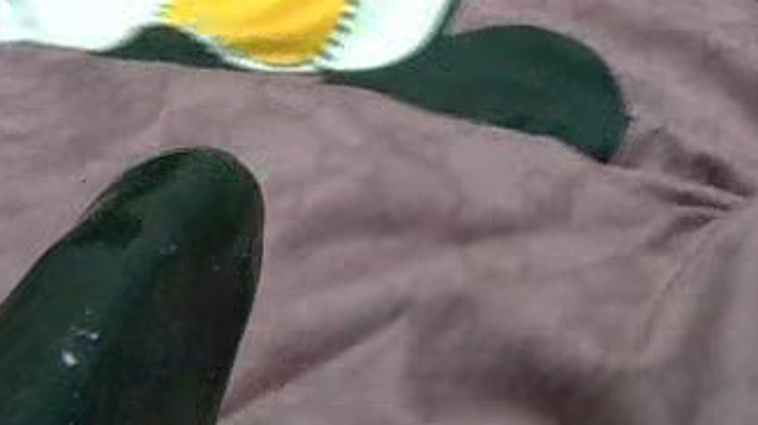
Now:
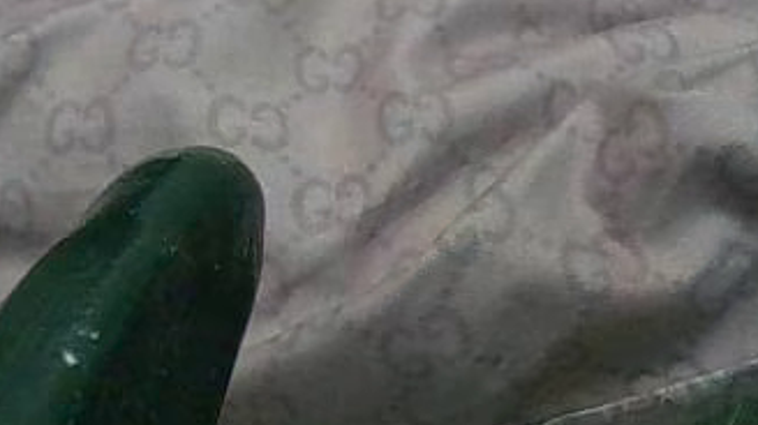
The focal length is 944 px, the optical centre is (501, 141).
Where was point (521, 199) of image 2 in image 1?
[345, 421]
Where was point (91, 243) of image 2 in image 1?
on the gripper
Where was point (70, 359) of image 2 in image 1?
on the gripper
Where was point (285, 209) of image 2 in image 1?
hidden
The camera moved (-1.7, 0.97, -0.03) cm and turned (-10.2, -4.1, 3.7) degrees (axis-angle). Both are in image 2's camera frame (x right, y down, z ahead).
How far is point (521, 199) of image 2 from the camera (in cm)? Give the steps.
In image 1: (345, 421)
Lens distortion: small
Corrected for the turn = (345, 421) rotated by (10.2, 4.1, -3.7) degrees = (430, 251)
Parallax in x = 430 − 521 = -91 px
Pixels from centre = 430 − 501 = -71 px
Depth = (focal length × move right − pixels from centre × move ahead) ÷ parallax = (944 × (-1.7) − (-71) × (-0.03)) ÷ (-91) = (-1604.8 − 2.13) ÷ (-91) = -1606.93 ÷ (-91) = 17.7 cm
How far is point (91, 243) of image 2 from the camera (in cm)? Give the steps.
In image 1: it moves with the camera, so can't triangulate
Estimated depth ≈ 7.4 cm
